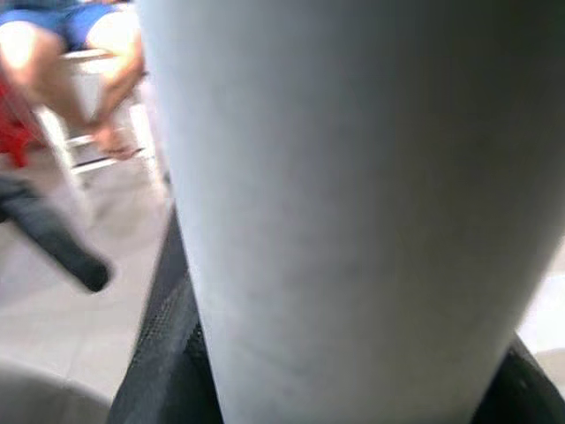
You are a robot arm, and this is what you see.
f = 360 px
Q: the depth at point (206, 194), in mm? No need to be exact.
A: 49 millimeters
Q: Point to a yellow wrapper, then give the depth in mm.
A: no yellow wrapper visible
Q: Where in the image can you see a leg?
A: (352, 202)
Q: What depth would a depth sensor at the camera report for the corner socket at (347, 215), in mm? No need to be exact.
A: not in the image
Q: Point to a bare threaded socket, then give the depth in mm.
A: bare threaded socket not visible
